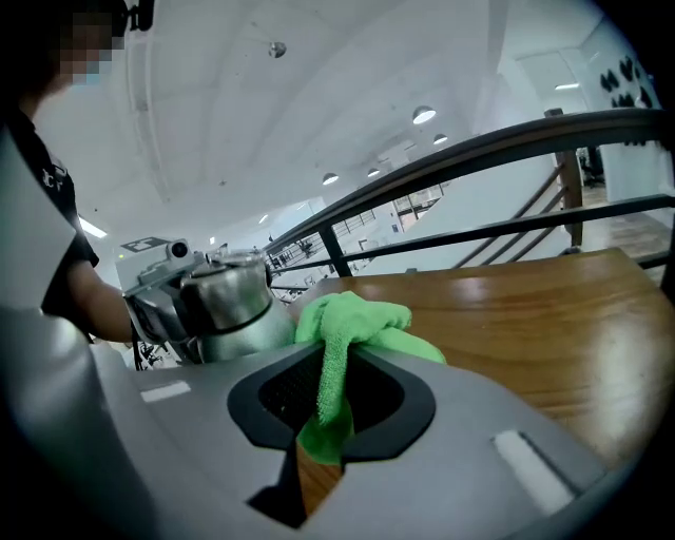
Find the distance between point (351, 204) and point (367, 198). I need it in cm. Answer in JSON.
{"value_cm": 6.7}

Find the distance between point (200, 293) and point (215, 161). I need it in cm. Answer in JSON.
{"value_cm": 462.0}

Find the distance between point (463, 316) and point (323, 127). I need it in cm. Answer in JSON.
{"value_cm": 475.3}

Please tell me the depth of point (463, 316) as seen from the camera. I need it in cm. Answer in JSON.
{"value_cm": 22.6}

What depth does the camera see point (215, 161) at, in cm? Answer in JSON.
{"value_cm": 281.1}

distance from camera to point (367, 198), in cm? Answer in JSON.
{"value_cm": 49.2}

